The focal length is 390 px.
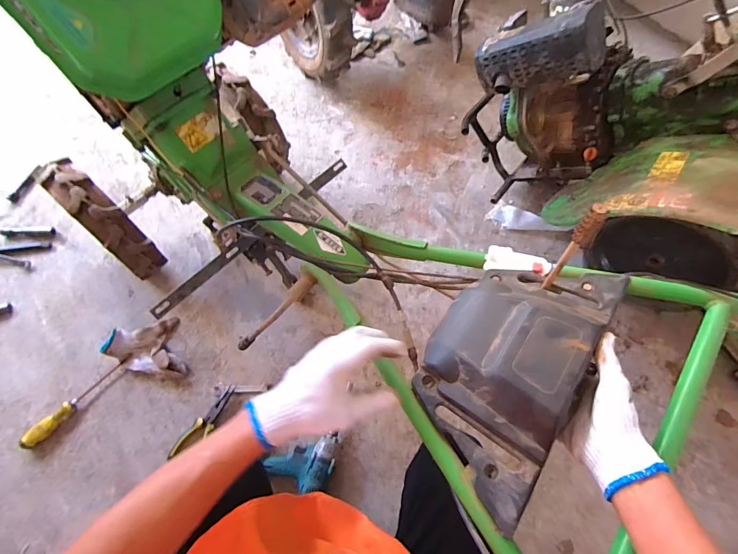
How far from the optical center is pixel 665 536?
338 millimetres

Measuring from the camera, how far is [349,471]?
0.857m

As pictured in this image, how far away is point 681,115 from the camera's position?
30.85 inches

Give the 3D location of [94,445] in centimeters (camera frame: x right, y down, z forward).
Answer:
(-59.1, 36.3, 85.8)

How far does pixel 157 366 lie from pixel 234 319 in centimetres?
19.5

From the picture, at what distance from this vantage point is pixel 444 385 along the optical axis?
0.480m

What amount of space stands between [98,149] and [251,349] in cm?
85.0

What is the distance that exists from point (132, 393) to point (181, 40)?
2.506 ft

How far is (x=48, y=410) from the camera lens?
863 mm

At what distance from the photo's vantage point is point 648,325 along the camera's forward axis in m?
1.007

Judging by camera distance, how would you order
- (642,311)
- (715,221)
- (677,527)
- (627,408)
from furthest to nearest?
(642,311) → (715,221) → (627,408) → (677,527)

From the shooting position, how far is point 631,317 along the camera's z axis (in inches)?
39.56

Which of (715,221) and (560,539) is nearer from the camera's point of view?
(715,221)

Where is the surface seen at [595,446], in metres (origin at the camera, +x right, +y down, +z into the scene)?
(0.243, 0.181, 0.411)

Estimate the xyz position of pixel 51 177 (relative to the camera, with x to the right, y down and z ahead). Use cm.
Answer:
(-63.8, -20.0, 80.3)

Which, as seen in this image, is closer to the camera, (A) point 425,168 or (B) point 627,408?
(B) point 627,408

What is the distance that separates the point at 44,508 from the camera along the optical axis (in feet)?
2.627

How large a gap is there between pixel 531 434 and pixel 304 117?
1220 mm

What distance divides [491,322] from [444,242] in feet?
2.127

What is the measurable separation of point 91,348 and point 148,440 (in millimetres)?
269

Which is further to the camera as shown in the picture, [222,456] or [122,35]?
[122,35]

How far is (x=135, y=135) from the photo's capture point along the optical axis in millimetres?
667

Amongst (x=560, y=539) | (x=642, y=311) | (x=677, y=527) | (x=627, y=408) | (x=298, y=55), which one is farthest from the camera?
(x=298, y=55)
